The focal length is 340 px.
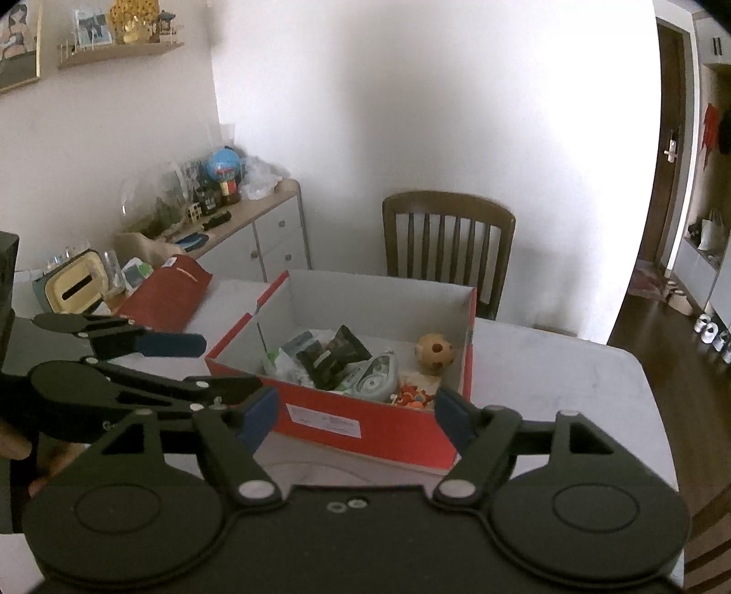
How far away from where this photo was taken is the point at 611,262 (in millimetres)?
954

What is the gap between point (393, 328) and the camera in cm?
50.2

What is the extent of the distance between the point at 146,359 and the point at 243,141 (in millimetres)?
1032

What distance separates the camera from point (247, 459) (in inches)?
2.60

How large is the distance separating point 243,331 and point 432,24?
3.393ft

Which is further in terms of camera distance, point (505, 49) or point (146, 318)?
point (505, 49)

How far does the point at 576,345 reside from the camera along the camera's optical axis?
1.529ft

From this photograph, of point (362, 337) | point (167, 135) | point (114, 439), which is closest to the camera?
point (114, 439)

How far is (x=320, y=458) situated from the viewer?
36.0cm

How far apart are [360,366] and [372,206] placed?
2.903ft

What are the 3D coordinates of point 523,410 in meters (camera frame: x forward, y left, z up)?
(0.386, -0.212, -0.126)

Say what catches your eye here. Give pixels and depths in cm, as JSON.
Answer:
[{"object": "low sideboard", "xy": [256, 233], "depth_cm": 103.1}]

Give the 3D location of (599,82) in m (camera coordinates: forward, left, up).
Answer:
(0.650, -0.730, 0.691)

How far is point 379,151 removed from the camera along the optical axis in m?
1.060

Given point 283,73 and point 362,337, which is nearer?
point 362,337

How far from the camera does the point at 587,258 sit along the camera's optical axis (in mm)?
988

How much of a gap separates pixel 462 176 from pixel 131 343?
3.487 ft

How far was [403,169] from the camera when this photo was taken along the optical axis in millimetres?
1073
